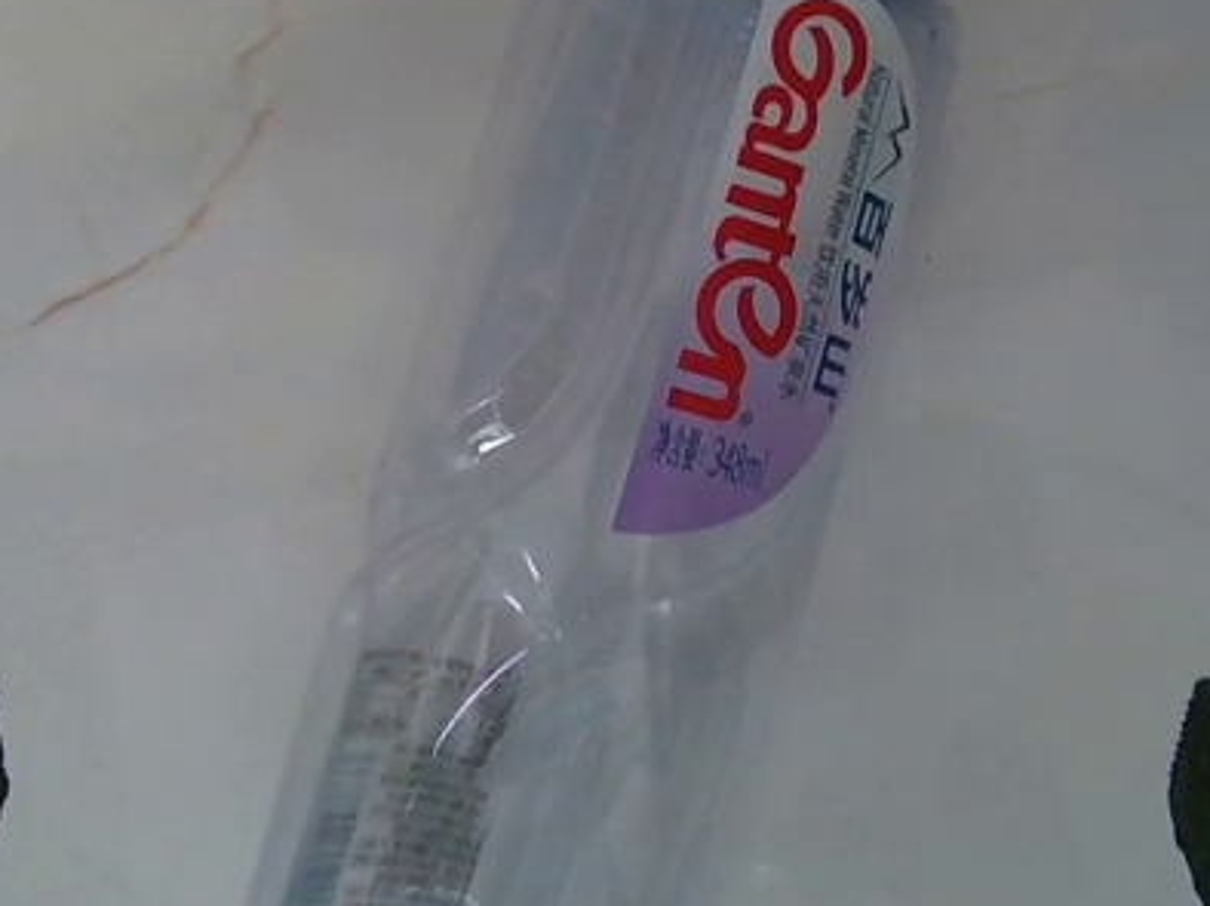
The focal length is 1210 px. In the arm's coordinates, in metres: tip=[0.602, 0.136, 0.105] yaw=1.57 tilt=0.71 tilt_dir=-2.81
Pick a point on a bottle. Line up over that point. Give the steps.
Bottle: pixel (600, 499)
Where the gripper would land: (671, 685)
Error right in the picture ≈ -0.007 m
Error up in the picture ≈ 0.019 m
Picture right, in the arm's axes = (cos(yaw), sin(yaw)) = (cos(1.57), sin(1.57)) = (0.001, 1.000)
Picture up, in the arm's axes = (-sin(yaw), cos(yaw)) = (-1.000, 0.001)
Move = error right · picture right + error up · picture up = -0.007 · (0.001, 1.000) + 0.019 · (-1.000, 0.001) = (-0.019, -0.007) m
Target = tip + move = (0.602, 0.136) + (-0.019, -0.007) = (0.583, 0.129) m
Length of the move = √((-0.019)² + (-0.007)²) = 0.02025 m
Already lined up (within 0.02 m)? 0.02025 ≥ 0.02, so no
